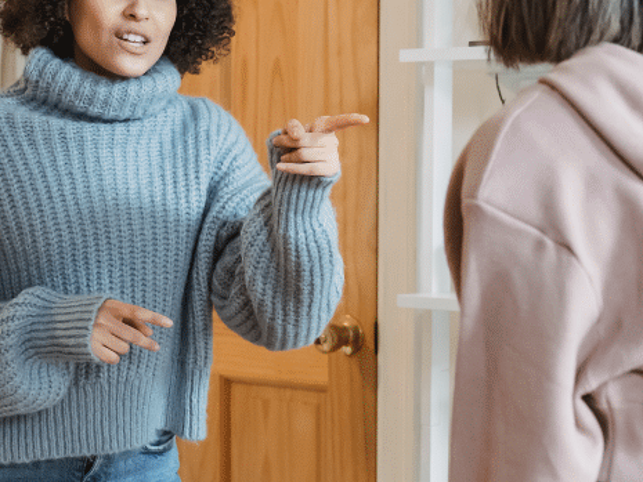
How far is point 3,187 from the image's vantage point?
1.43 meters

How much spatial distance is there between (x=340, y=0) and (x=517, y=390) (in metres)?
1.37

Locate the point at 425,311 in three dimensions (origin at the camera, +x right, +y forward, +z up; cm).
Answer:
(17, 206, -12)

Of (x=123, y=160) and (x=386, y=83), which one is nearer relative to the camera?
(x=123, y=160)

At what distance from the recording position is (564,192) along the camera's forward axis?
88 cm

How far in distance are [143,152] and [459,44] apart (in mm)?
756

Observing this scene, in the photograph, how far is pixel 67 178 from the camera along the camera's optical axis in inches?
56.7

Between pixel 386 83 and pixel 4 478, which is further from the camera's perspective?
pixel 386 83

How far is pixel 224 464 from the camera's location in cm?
234

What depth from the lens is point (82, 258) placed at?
1.44 meters

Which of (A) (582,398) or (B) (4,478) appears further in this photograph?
(B) (4,478)

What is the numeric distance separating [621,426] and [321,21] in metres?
1.42

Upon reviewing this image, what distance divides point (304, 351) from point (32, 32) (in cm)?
90

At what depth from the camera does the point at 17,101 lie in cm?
149

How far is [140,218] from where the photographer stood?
4.77ft

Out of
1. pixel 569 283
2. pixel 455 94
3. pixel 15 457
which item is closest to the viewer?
pixel 569 283

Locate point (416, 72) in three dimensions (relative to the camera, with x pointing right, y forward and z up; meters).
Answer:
(0.16, 2.06, 0.28)

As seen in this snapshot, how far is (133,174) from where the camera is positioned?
1.46 m

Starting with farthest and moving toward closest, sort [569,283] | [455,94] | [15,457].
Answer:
[455,94]
[15,457]
[569,283]

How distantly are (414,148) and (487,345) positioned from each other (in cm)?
118

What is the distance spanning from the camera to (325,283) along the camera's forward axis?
54.8 inches

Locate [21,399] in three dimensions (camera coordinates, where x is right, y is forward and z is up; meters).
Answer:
(-0.32, 1.36, -0.17)

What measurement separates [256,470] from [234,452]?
0.06 m
